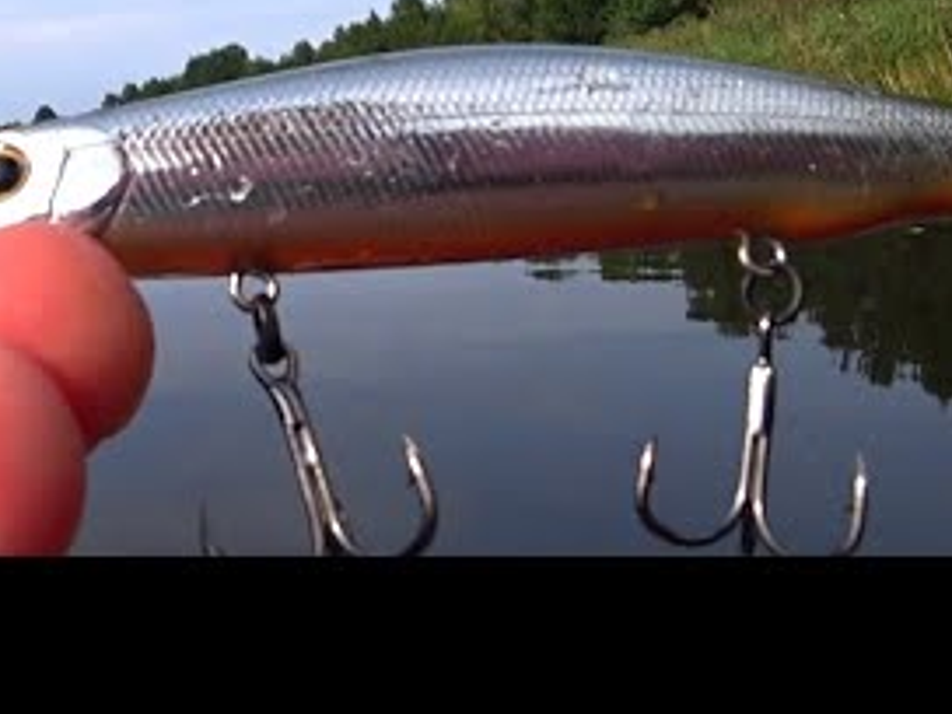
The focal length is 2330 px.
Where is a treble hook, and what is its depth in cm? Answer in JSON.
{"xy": [754, 432], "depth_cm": 20.7}
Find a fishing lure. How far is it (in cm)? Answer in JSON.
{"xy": [547, 173], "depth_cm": 20.1}
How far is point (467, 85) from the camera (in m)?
0.201
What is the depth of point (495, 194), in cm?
20.0
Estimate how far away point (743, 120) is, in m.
0.203
